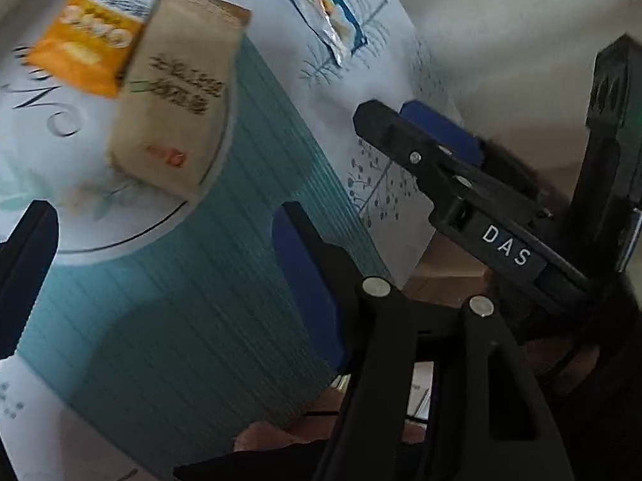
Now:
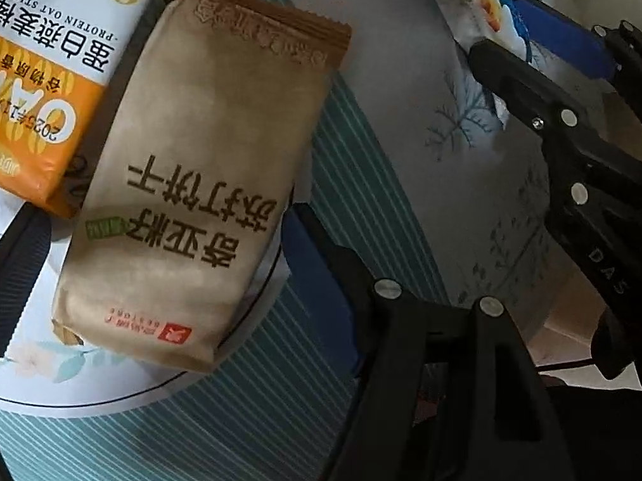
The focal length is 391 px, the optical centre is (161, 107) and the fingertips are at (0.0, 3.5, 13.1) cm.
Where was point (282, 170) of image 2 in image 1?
[223, 68]
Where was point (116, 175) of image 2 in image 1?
[145, 60]
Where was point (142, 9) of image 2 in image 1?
out of view
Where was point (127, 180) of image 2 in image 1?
[150, 63]
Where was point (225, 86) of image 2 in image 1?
[192, 30]
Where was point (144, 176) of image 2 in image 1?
[158, 62]
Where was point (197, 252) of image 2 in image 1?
[186, 104]
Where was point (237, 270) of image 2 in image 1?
[207, 118]
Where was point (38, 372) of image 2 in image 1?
[81, 212]
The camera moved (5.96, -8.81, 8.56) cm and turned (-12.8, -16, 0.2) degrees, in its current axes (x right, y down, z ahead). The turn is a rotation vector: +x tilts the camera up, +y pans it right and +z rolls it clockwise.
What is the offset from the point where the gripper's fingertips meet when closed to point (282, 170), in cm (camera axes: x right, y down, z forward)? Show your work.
Same point in image 1: (223, 68)
Lens distortion: small
With the camera's turn undone = (223, 68) rotated by (12.8, 16, -0.2) degrees = (350, -33)
Disparity in y = -33 − 170 = -203 px
Pixels from centre = -33 − 107 = -140 px
Depth = (focal length × move down − pixels from centre × move ahead) ÷ disparity = (391 × (-8.81) − (-140) × 8.56) ÷ (-203) = (-3444.71 − (-1198.4)) ÷ (-203) = -2246.31 ÷ (-203) = 11.1 cm
Right of the camera ≈ 3.6 cm
Down from the camera ≈ 1.9 cm
Offset = (right, down, depth) − fingertips = (3.6, 1.9, 11.1) − (0.0, 3.5, 13.1) = (3.6, -1.6, -2.0) cm
Would the fingertips close on that exact spot? no
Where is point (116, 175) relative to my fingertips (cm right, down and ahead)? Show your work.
Same point in image 1: (145, 60)
Lens distortion: small
With the camera's turn undone = (145, 60) rotated by (12.8, 16, -0.2) degrees = (258, -36)
Disparity in y = -36 − 175 = -211 px
Pixels from centre = -36 − 107 = -143 px
Depth = (focal length × move down − pixels from centre × move ahead) ÷ disparity = (391 × (-8.81) − (-143) × 8.56) ÷ (-211) = (-3444.71 − (-1224.08)) ÷ (-211) = -2220.63 ÷ (-211) = 10.5 cm
Right of the camera = (x − centre x) × depth ÷ focal length = (116 − 161) × 10.5 ÷ 391 = -1.2 cm
Down from the camera = (y − centre y) × depth ÷ focal length = (175 − 107) × 10.5 ÷ 391 = 1.8 cm
Offset = (right, down, depth) − fingertips = (-1.2, 1.8, 10.5) − (0.0, 3.5, 13.1) = (-1.2, -1.7, -2.6) cm
Would the fingertips close on that exact spot? no
